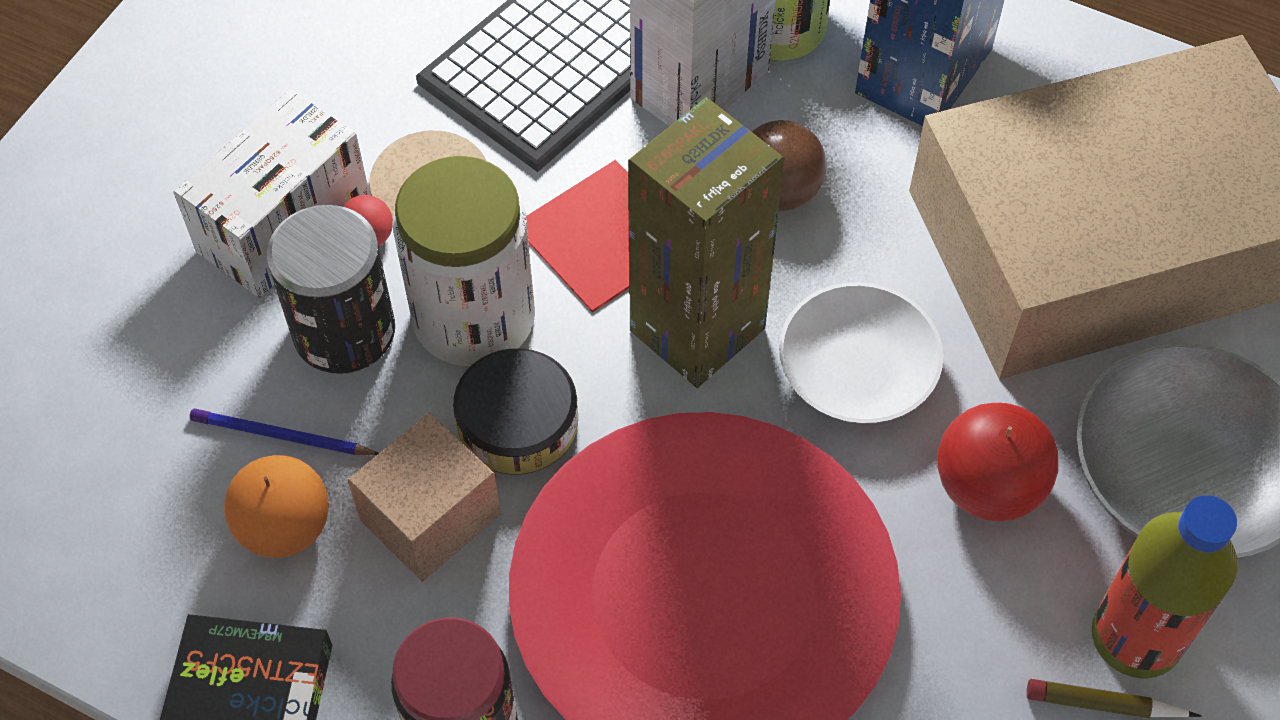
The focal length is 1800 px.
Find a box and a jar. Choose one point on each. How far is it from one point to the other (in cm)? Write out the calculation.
Box: at (1108, 203), depth ≈ 124.4 cm
Jar: at (464, 259), depth ≈ 116.9 cm
Gap in the image plane ≈ 43.9 cm
Depth gap = 124.4 - 116.9 = 7.5 cm
Straight-line distance = √(gap in the image plane² + depth gap²) = √(43.9² + 7.5²) = 44.5 cm
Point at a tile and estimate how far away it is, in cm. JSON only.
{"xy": [587, 235], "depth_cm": 133.8}
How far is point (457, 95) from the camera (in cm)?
139.3
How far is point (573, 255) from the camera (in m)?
1.329
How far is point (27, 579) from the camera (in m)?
1.202
